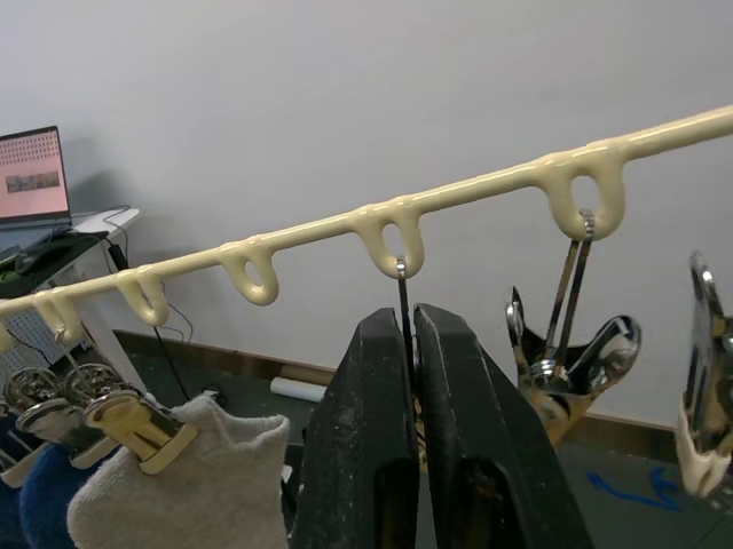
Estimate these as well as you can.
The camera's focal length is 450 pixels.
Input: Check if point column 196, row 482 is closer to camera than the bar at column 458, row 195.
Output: no
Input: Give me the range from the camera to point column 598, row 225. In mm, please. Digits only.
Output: 109
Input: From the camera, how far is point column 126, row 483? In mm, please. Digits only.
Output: 147
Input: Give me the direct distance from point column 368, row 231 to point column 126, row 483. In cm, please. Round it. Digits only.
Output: 12
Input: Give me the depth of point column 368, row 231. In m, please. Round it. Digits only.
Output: 0.11
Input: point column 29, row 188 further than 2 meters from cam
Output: no
